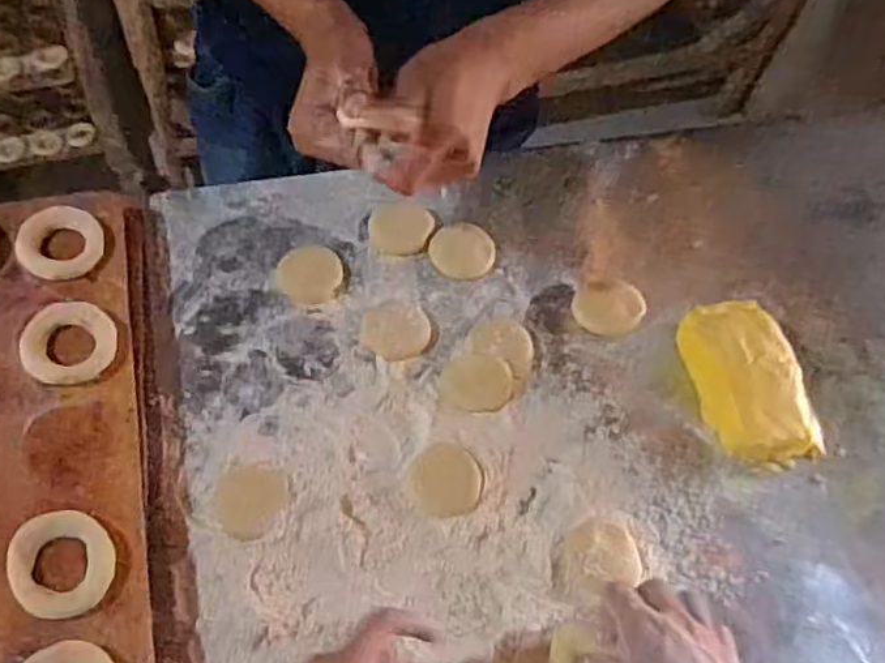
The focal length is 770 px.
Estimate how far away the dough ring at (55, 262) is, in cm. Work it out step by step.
Endpoints: (13, 243), (106, 243)
Physical size: about 8.3 cm
Apparent size = 106 - 13 = 93 px
Depth = focal length * physical size / apparent size = 770 * 8.3 / 93 = 68.7 cm
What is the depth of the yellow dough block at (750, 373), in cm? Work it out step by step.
Endpoints: (717, 302), (777, 465)
Physical size: about 14.8 cm
Apparent size = sqrt((777 - 717)^2 + (465 - 302)^2) = 174 px
Depth = focal length * physical size / apparent size = 770 * 14.8 / 174 = 65.5 cm
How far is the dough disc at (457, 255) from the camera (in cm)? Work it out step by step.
Endpoints: (427, 252), (496, 252)
Physical size: about 6.6 cm
Apparent size = 496 - 427 = 69 px
Depth = focal length * physical size / apparent size = 770 * 6.6 / 69 = 73.7 cm
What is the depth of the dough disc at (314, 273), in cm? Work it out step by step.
Endpoints: (274, 276), (345, 276)
Physical size: about 6.7 cm
Apparent size = 345 - 274 = 71 px
Depth = focal length * physical size / apparent size = 770 * 6.7 / 71 = 72.7 cm
